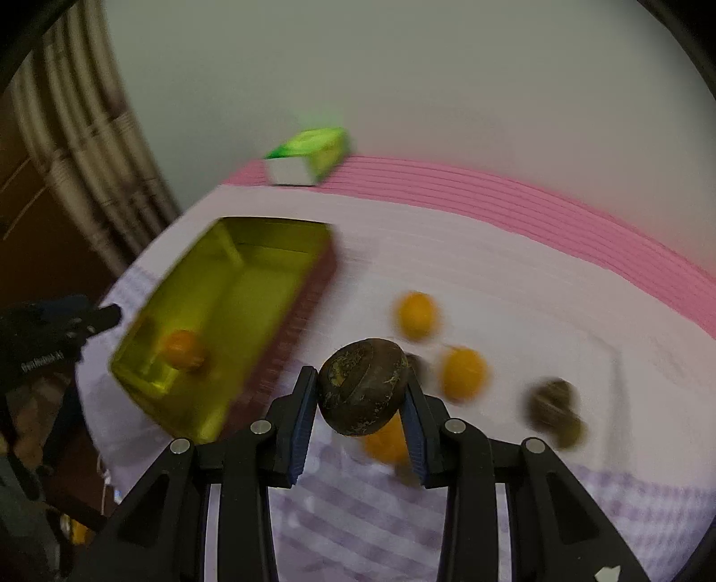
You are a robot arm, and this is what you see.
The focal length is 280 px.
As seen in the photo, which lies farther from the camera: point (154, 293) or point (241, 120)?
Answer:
point (241, 120)
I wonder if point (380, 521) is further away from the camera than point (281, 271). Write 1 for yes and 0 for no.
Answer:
0
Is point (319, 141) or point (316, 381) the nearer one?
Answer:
point (316, 381)
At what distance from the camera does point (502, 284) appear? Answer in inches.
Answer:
9.9 inches
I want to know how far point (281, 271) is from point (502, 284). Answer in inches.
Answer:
9.4 inches
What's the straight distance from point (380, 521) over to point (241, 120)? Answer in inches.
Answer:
29.4 inches
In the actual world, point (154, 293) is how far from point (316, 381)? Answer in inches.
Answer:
10.1 inches
